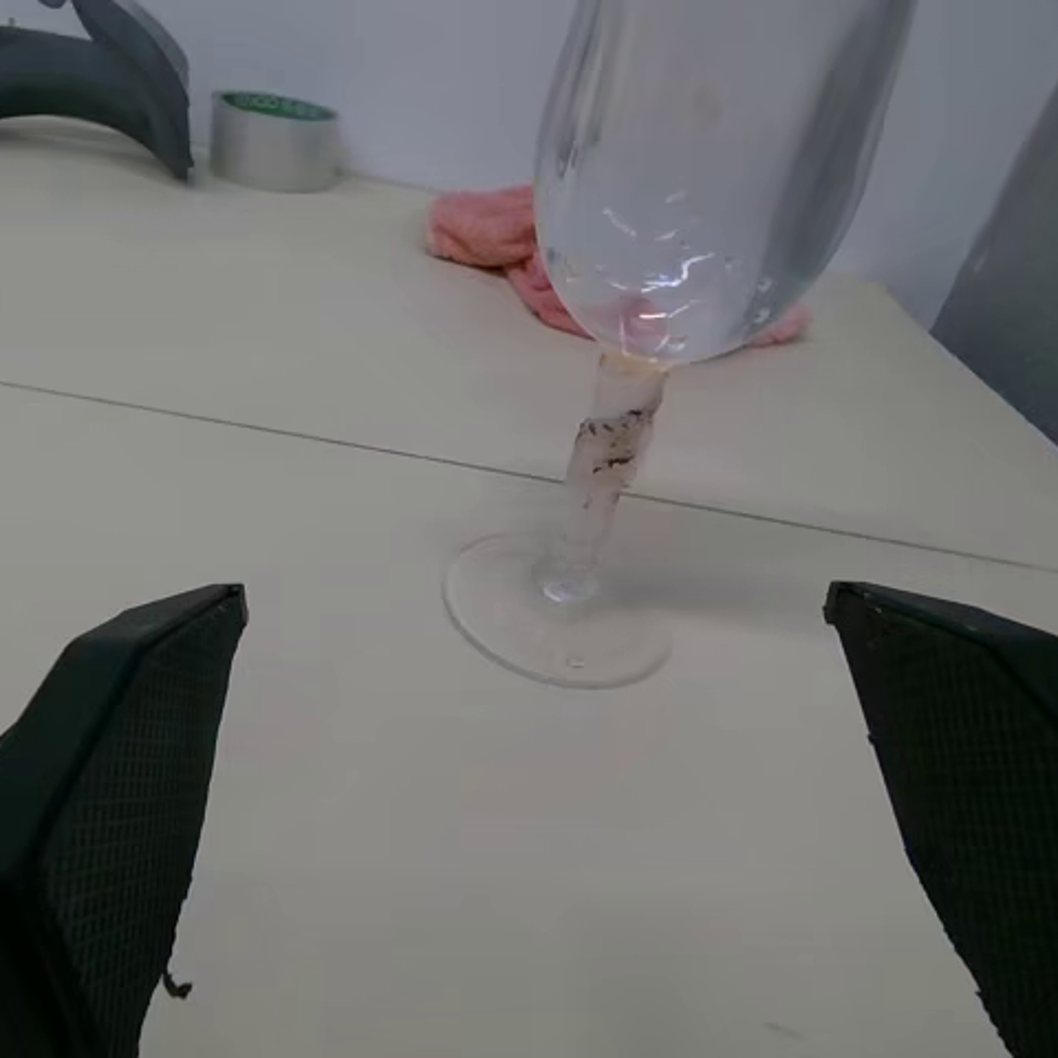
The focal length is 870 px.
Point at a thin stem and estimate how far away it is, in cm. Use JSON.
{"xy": [616, 435], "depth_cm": 22.9}
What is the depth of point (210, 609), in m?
0.094
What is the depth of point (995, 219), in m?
0.618
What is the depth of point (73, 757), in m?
0.063
